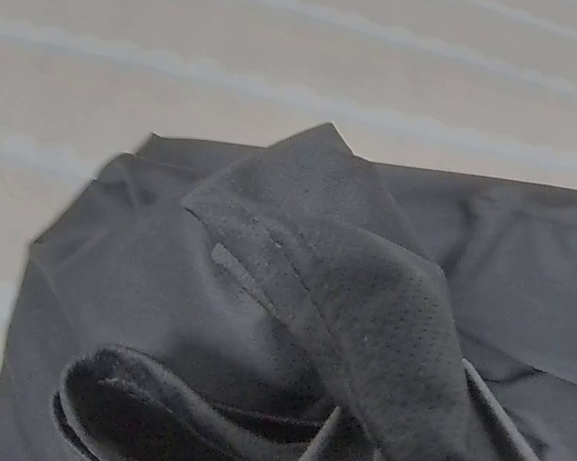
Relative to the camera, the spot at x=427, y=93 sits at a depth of 23.4 centimetres.
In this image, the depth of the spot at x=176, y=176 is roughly 18.1 centimetres.
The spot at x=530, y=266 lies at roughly 18.0 centimetres from the camera.
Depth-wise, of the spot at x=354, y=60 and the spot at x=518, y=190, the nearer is the spot at x=518, y=190.
